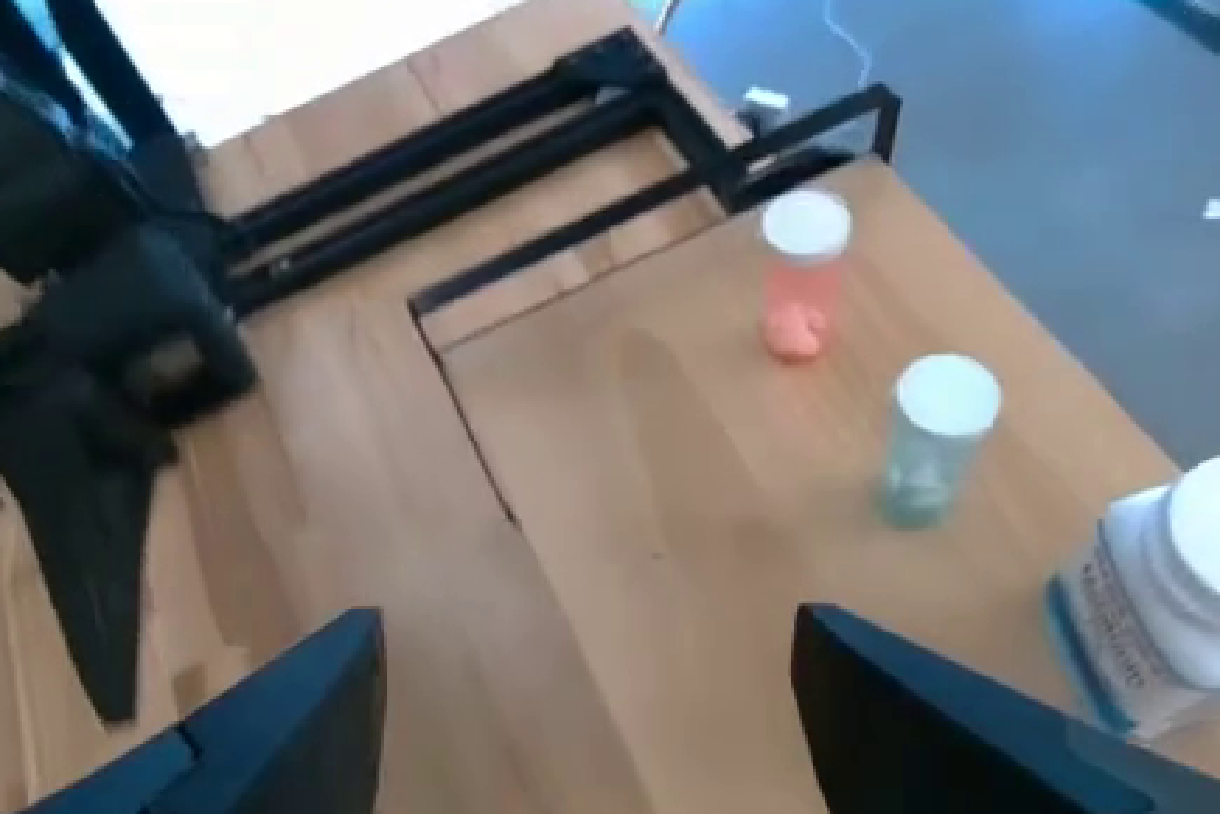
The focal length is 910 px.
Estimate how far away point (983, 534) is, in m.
0.29
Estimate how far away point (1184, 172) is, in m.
1.56
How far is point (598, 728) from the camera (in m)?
0.43
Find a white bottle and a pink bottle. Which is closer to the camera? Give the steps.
White bottle: at (1218, 579), depth ≈ 18.8 cm
Pink bottle: at (809, 223), depth ≈ 28.2 cm
Depths: 18.8 < 28.2
Closer to the camera: white bottle
